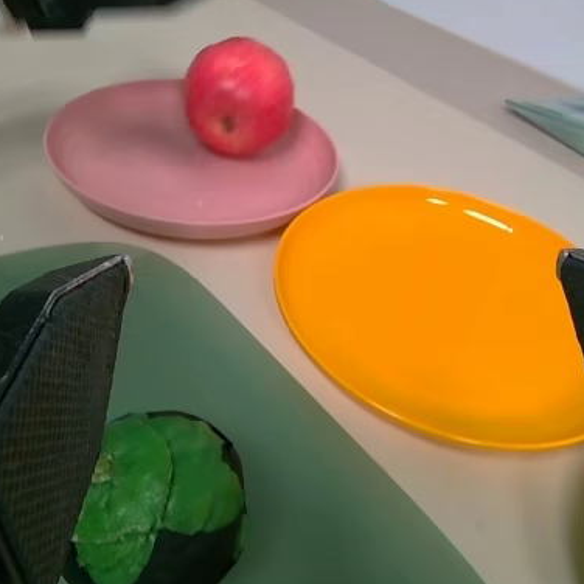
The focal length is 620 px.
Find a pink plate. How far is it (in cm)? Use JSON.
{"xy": [121, 143], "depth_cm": 42.6}
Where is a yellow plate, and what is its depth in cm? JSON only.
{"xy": [418, 294], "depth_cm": 34.0}
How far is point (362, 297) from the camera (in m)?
0.332
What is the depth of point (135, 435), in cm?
18.3
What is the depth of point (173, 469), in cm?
17.7
